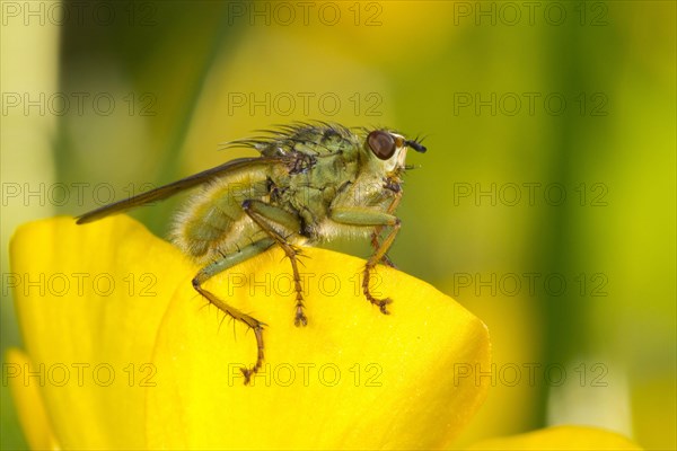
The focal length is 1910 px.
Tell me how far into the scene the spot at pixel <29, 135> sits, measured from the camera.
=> 6 centimeters.
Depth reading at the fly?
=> 6 centimeters.
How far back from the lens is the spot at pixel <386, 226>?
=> 6 centimeters.
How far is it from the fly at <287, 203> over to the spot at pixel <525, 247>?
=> 1 centimeter.
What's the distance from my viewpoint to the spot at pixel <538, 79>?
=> 6 centimeters.
